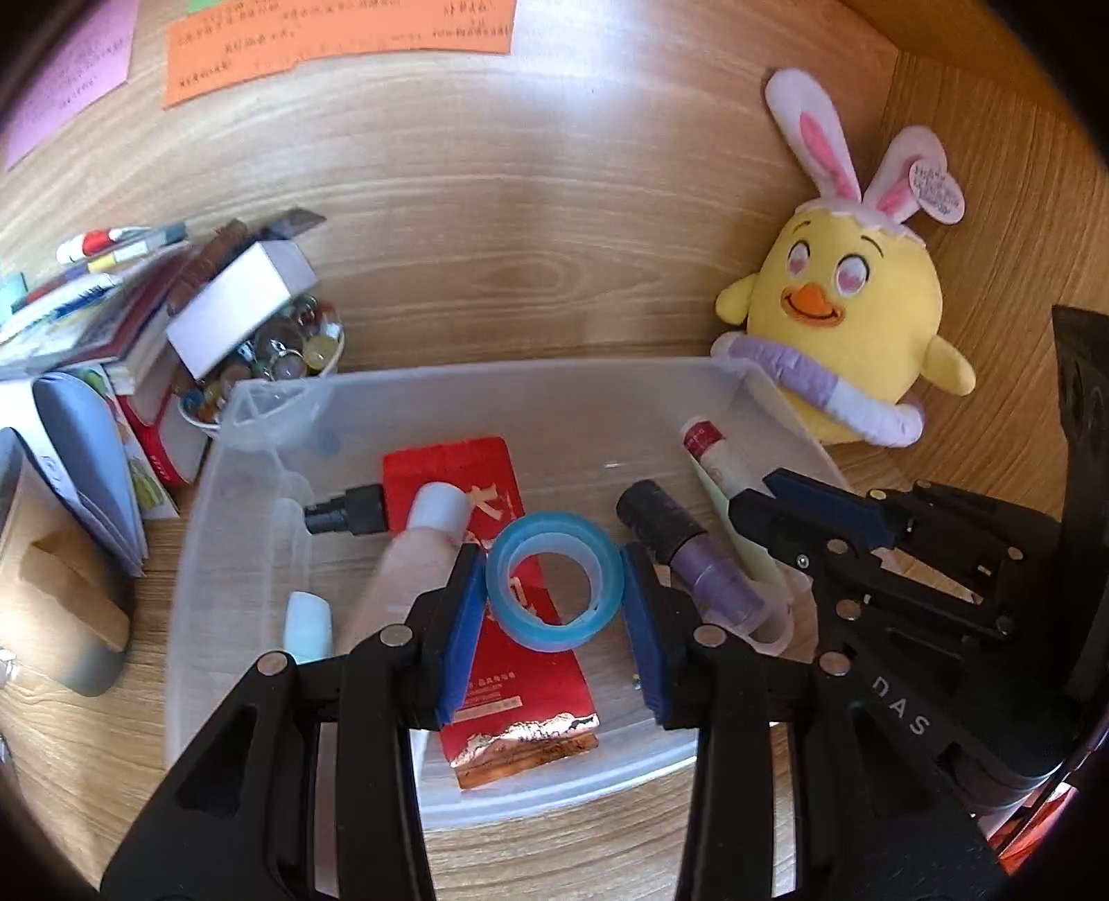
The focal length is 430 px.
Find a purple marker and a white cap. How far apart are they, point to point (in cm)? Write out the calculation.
Purple marker: pixel (718, 586), depth ≈ 15.5 cm
White cap: pixel (441, 508), depth ≈ 14.0 cm
Difference in the image plane ≈ 11.0 cm
Depth difference = 15.5 - 14.0 = 1.5 cm
Total distance = √(difference in the image plane² + depth difference²) = √(11.0² + 1.5²) = 11.1 cm
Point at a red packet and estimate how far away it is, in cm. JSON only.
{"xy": [529, 711], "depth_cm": 12.1}
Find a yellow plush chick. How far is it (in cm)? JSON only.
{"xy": [845, 289], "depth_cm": 20.3}
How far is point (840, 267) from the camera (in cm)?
20.3
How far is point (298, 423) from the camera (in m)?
0.166
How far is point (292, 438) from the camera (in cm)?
17.1
